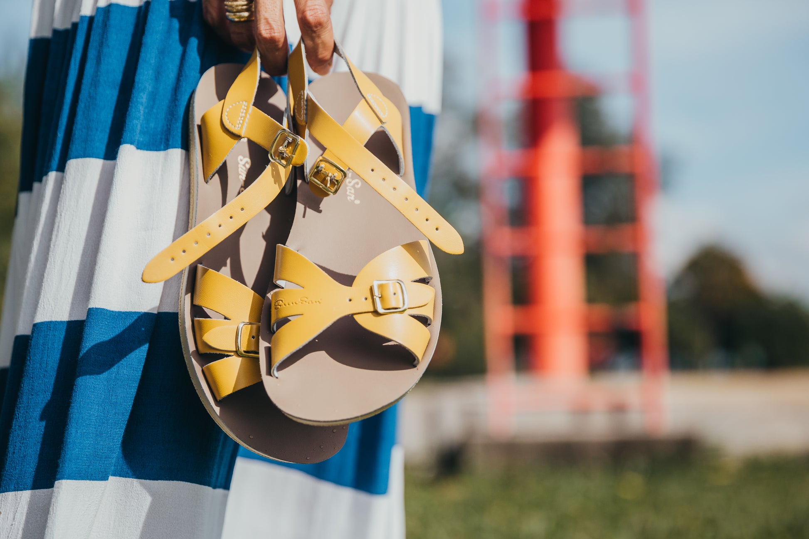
**Quick check: width of the pair of yellow sandals?
A. 19.1 centimetres B. 10.9 centimetres C. 33.2 centimetres**
A.

**Looking at this photo, what's the depth of the pair of yellow sandals?
A. 441.1 centimetres B. 54.5 centimetres C. 109.4 centimetres D. 219.7 centimetres**
B.

**Measure the straight-line distance from the tan footbed seen at (247, 271) to the toe strap seen at (361, 300).
A. 2.9 centimetres B. 4.2 centimetres C. 8.5 centimetres D. 6.0 centimetres**
C.

**The tan footbed seen at (247, 271) — real length?
A. 16.3 centimetres B. 24.0 centimetres**
B.

**From where this photo was taken, how far away is the tan footbed seen at (247, 271)?
A. 118.7 centimetres B. 83.2 centimetres C. 40.9 centimetres D. 58.3 centimetres**
D.

**the depth at the toe strap seen at (361, 300)?
A. 97.5 centimetres B. 175.4 centimetres C. 30.1 centimetres D. 54.1 centimetres**
D.

